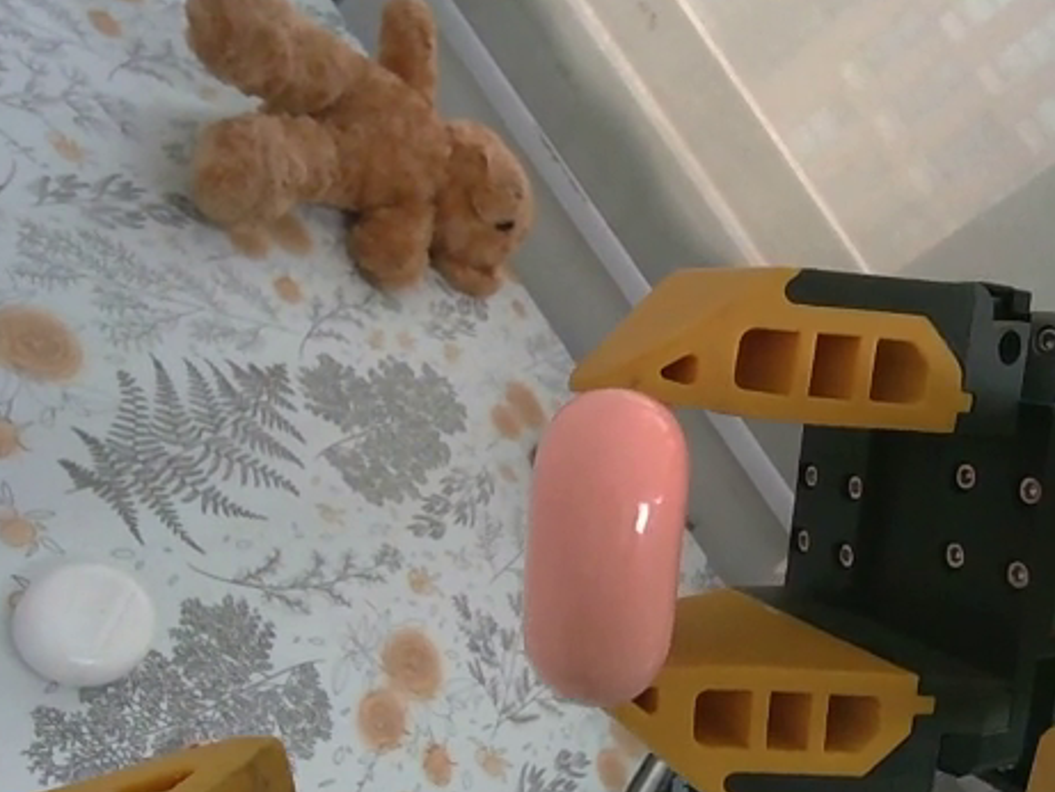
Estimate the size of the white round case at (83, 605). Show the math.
Real size ≈ 4.8 cm
Edges: (83, 561), (83, 687)
Apparent size = 687 − 561 = 126 px
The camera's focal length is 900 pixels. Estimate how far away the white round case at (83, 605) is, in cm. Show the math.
Distance = focal length × real size / apparent size = 900 × 4.8 / 126 = 34.3 cm
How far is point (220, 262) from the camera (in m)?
0.53
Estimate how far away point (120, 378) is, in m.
0.43
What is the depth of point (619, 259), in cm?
91.4
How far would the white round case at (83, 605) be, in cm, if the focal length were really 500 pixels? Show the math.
Distance = focal length × real size / apparent size = 500 × 4.8 / 126 = 19.0 cm
